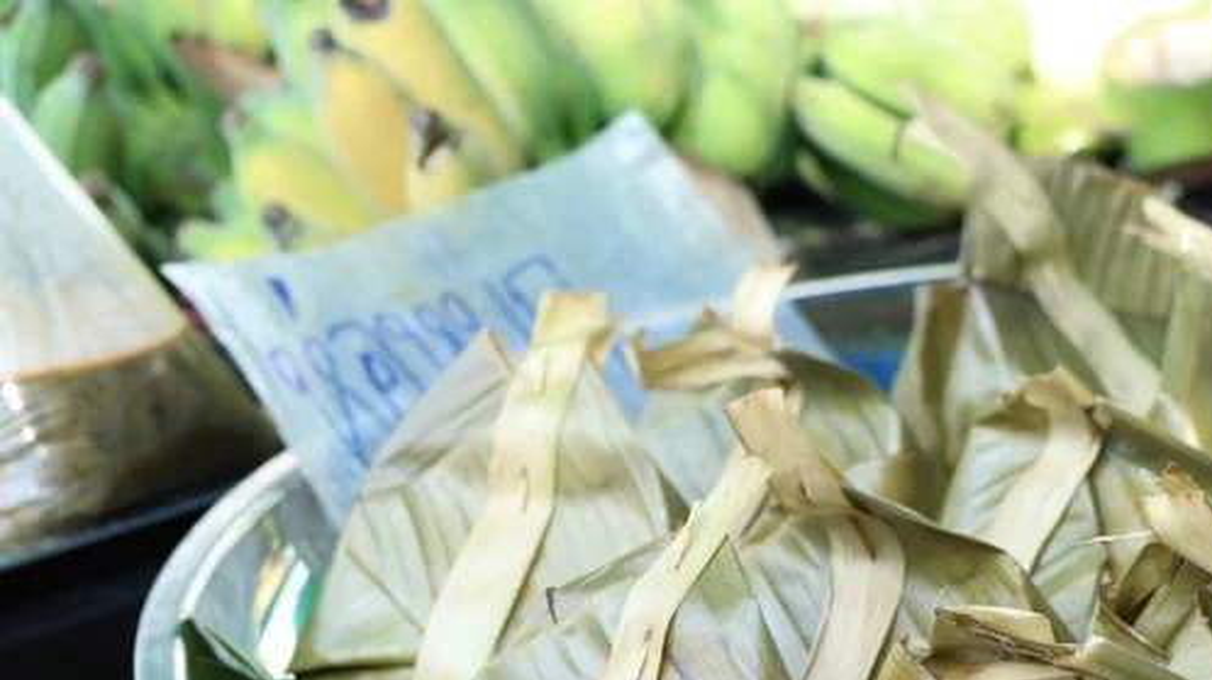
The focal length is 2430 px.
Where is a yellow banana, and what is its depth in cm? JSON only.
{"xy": [362, 123], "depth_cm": 95.6}
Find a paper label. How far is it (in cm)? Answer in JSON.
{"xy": [466, 286], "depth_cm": 83.0}
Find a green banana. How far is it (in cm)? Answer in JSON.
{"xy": [920, 69], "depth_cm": 113.7}
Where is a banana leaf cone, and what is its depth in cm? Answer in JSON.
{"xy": [481, 517], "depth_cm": 69.4}
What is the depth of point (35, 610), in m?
0.80
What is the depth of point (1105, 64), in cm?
112.1
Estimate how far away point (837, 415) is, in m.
0.74
